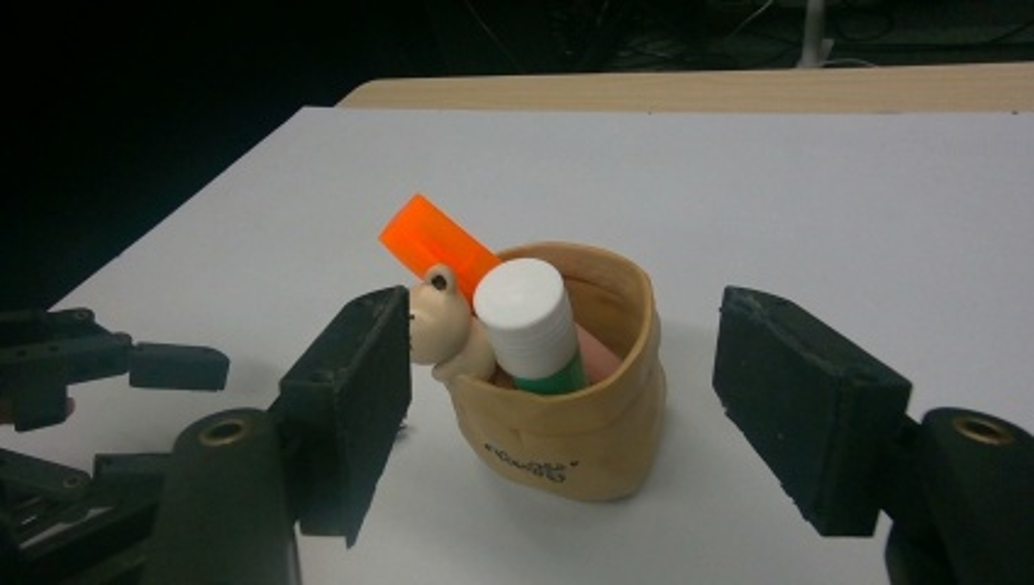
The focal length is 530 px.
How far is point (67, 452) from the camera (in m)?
0.31
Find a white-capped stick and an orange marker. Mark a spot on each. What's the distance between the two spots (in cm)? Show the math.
White-capped stick: pixel (525, 313), depth ≈ 14.0 cm
Orange marker: pixel (435, 247), depth ≈ 17.2 cm
Gap in the image plane ≈ 3.5 cm
Depth gap = 17.2 - 14.0 = 3.2 cm
Distance = √(gap in the image plane² + depth gap²) = √(3.5² + 3.2²) = 4.7 cm
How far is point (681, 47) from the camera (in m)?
1.72
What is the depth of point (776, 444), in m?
0.08
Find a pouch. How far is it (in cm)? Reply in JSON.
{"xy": [574, 403], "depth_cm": 15.3}
